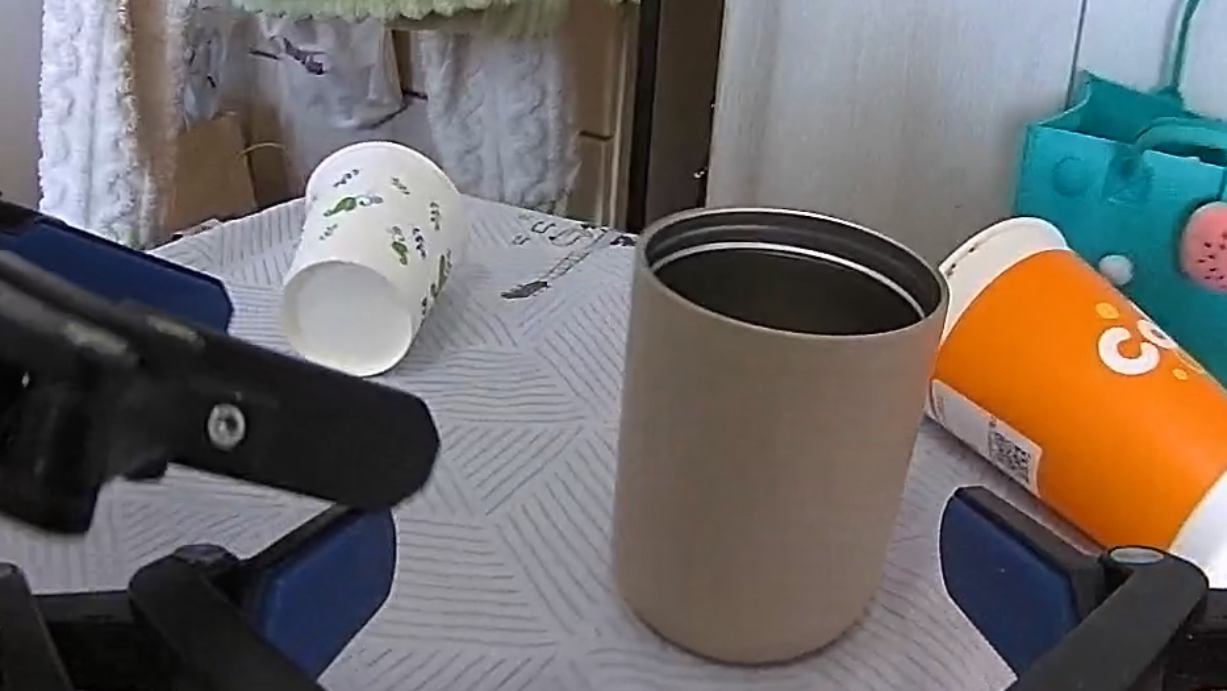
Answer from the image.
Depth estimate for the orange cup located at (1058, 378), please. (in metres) about 0.294 m
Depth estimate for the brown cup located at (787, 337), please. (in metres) about 0.201 m
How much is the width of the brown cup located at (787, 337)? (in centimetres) about 7.0 cm
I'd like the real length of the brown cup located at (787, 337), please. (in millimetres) about 118 mm
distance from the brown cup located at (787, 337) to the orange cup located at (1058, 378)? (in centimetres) about 13.9 cm
